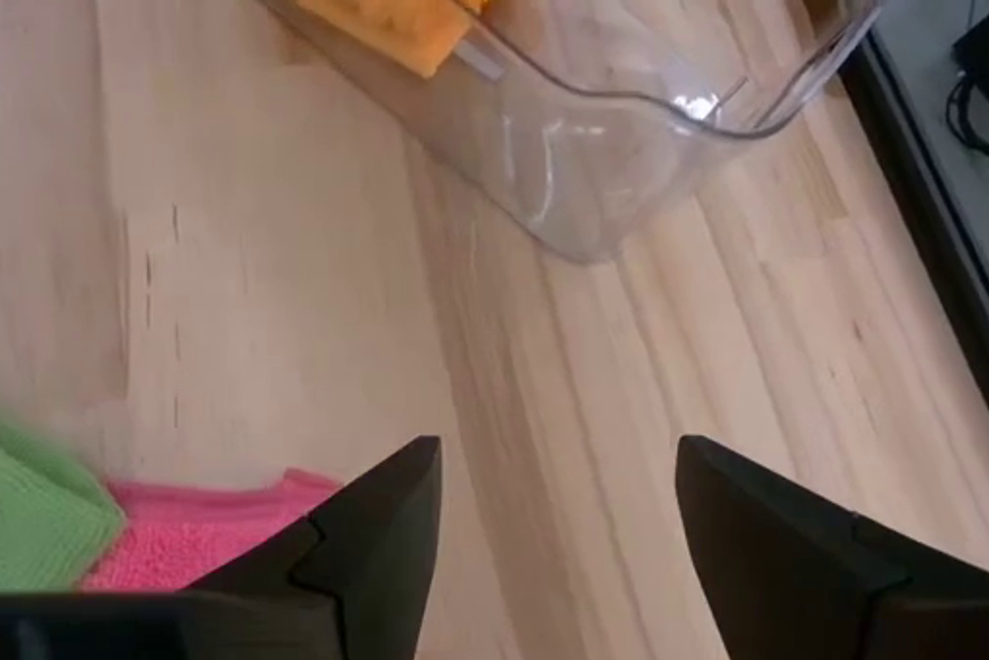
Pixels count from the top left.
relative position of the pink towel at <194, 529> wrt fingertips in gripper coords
Left 10.6 centimeters, down 6.1 centimeters, forward 6.3 centimeters
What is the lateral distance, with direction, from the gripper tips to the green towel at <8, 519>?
Left 14.5 centimeters
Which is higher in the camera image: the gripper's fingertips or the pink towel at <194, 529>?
The gripper's fingertips
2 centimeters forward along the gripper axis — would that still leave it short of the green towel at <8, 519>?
Yep
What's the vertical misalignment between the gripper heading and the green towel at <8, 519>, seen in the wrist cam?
Down 4.5 centimeters
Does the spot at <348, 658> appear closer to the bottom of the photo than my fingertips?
Yep
